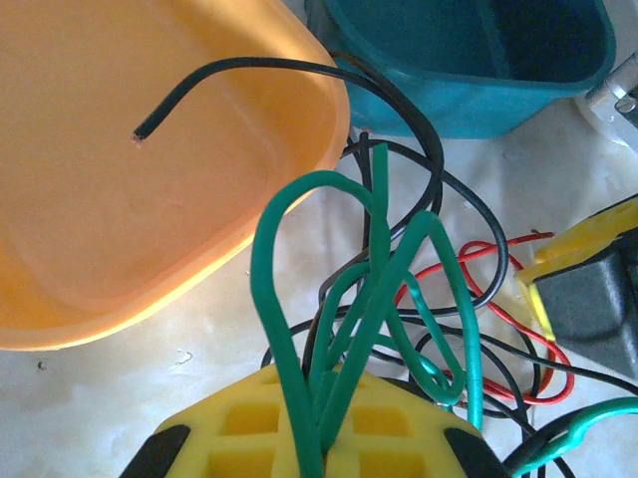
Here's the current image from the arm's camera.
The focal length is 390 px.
At what distance from the camera does the spot at (304,30) appear?
=> approximately 16.3 cm
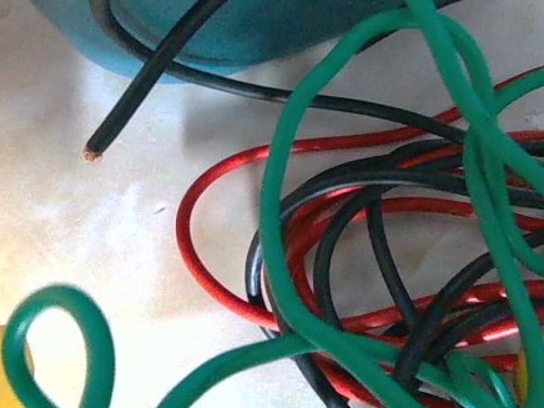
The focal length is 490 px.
At what distance from the camera does the spot at (64,218) appear?
=> approximately 12.3 cm
